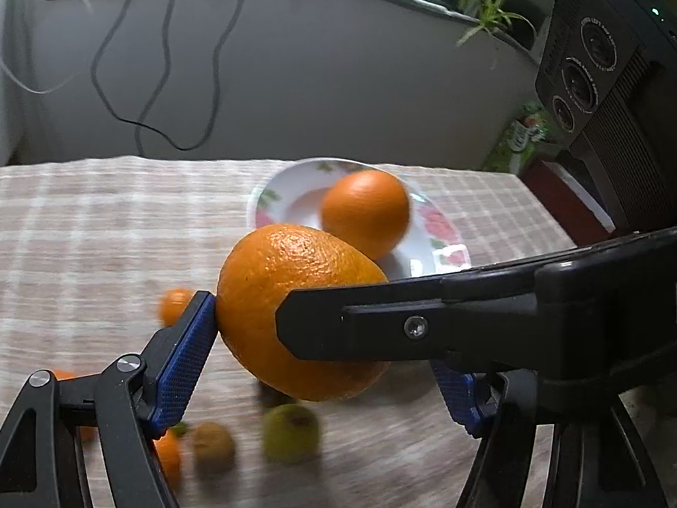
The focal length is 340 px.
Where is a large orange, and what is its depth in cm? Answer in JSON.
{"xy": [366, 210], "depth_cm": 22.5}
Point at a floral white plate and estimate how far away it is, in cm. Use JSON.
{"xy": [432, 247], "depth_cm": 27.8}
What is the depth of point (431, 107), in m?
0.73
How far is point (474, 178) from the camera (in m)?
0.45
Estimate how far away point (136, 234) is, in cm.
22.6
